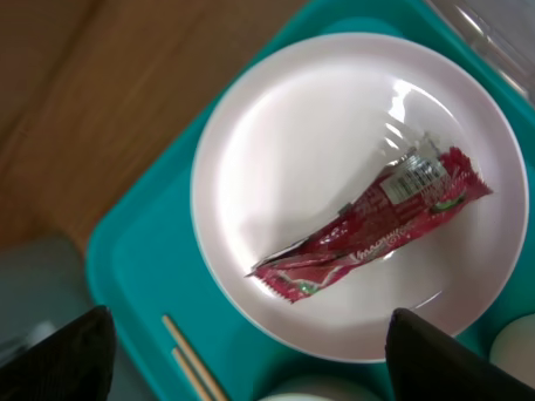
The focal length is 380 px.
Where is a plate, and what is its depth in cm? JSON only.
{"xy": [290, 155], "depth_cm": 24.6}
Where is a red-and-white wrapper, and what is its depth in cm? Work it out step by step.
Position in the image: (423, 189)
Edges: (271, 288), (469, 159)
Apparent size = sqrt((469 - 271)^2 + (288 - 159)^2) = 236 px
Real size: about 12.8 cm
Depth = focal length * real size / apparent size = 380 * 12.8 / 236 = 20.6 cm
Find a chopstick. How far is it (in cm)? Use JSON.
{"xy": [197, 365], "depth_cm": 28.6}
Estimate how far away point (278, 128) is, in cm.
24.0
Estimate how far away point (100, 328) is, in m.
0.086
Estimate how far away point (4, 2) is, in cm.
25.0
